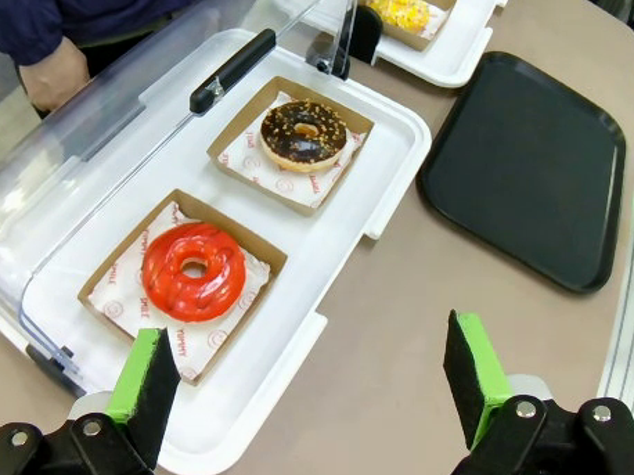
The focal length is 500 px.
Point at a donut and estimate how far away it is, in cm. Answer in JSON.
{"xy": [186, 298], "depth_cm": 40.5}
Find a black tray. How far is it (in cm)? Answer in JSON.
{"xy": [525, 164], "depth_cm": 58.5}
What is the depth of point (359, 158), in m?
0.554
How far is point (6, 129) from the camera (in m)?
1.620
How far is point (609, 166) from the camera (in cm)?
60.2
